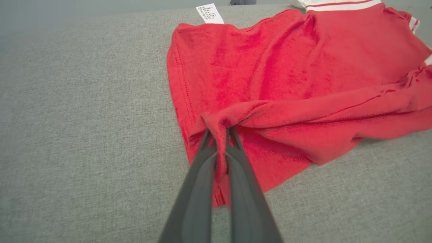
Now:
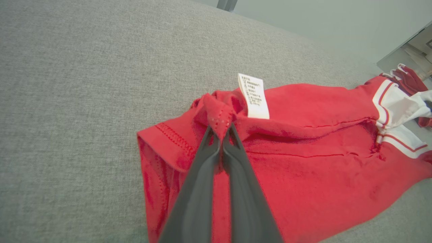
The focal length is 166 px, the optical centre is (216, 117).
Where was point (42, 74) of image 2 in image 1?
[101, 149]
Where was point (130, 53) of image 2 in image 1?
[168, 102]
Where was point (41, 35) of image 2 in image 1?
[88, 107]
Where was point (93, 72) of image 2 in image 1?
[142, 134]
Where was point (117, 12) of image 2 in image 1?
[145, 58]
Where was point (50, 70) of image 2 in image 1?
[107, 143]
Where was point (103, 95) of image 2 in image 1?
[157, 158]
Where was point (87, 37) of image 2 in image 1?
[127, 96]
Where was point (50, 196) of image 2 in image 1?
out of view
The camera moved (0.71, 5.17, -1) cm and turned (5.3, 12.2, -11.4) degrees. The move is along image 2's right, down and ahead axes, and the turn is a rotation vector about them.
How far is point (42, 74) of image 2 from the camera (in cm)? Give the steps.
Match in image 1: (101, 149)
Lens distortion: too large to triangulate
Depth ≈ 12.6 cm
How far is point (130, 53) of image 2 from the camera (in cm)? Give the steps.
Match in image 1: (168, 102)
Lens distortion: small
Corrected for the turn = (168, 102) rotated by (-5.3, -12.2, 11.4) degrees = (130, 103)
Shift in y = 103 - 53 = 50 px
Pixels from centre = 103 - 117 = -14 px
Depth = (focal length · move down - pixels from centre · move ahead) / shift = (166 · 5.17 - (-14) · (-1)) / 50 = (858.22 - 14) / 50 = 844.22 / 50 = 16.9 cm
